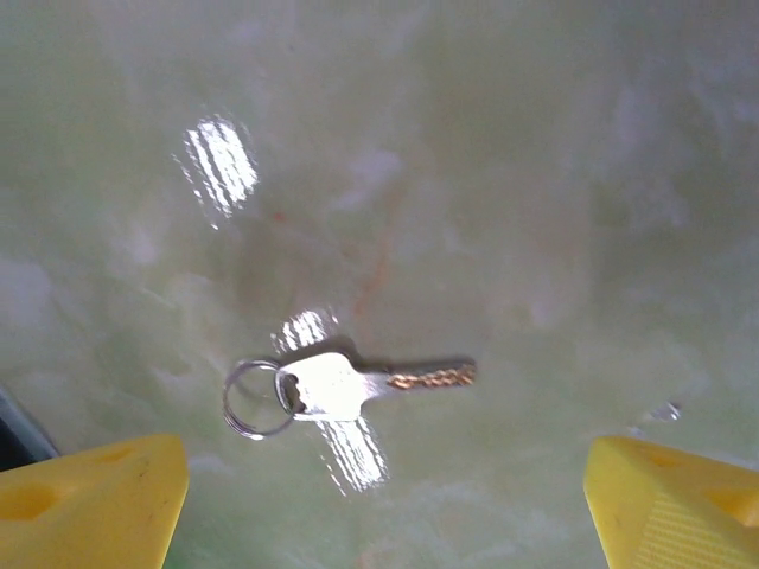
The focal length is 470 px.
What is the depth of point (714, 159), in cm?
9.9
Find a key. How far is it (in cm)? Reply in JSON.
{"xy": [320, 388], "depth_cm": 12.8}
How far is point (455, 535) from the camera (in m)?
0.15
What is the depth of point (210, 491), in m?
0.15
